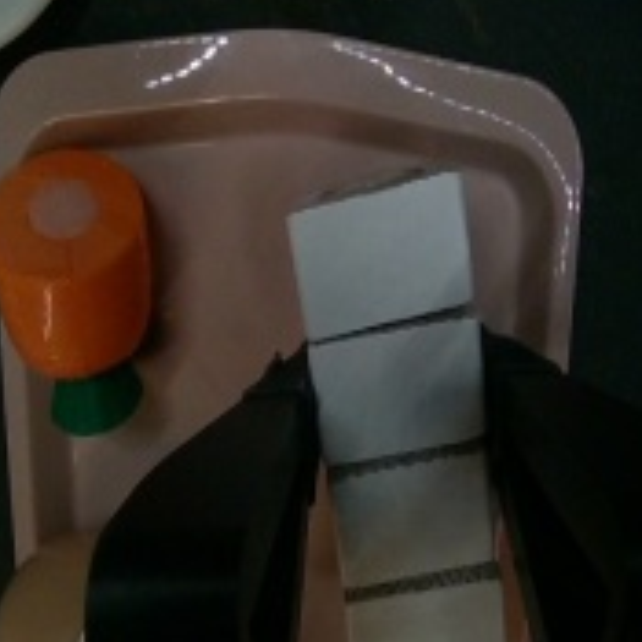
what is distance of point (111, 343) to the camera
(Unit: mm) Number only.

134

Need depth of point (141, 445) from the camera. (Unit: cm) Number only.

16.5

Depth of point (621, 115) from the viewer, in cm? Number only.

13.8

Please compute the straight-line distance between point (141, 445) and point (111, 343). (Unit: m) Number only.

0.038

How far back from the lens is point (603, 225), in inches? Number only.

5.6

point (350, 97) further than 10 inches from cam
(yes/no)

No.

